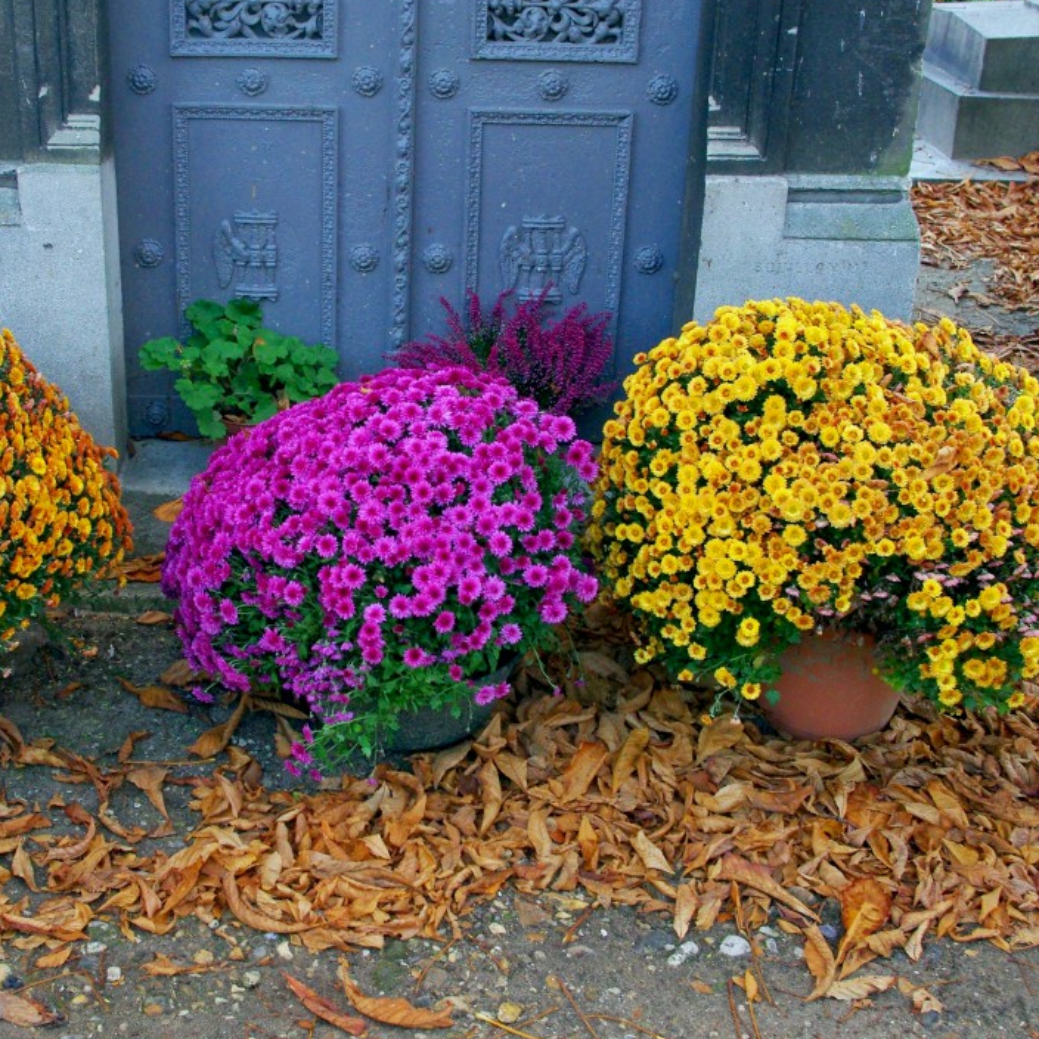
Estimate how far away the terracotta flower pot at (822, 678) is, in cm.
389.1
